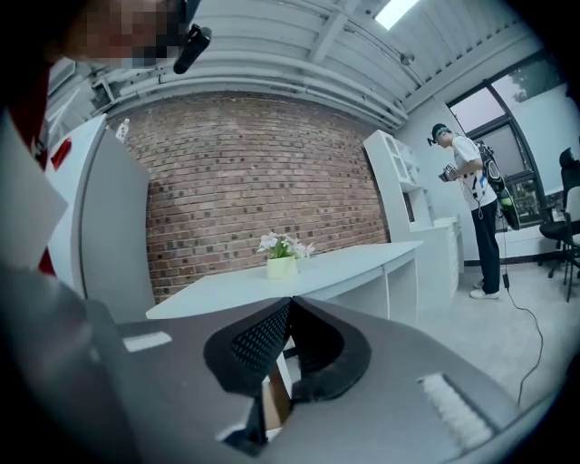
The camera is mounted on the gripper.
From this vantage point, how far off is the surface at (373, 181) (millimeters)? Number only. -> 1391
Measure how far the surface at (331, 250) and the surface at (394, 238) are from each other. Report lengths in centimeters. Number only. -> 75.2
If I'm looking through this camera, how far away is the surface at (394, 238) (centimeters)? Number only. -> 121.2
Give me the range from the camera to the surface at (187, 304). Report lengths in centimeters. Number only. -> 30.1
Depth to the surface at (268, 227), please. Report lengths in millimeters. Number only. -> 945
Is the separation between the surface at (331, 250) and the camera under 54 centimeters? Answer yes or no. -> No
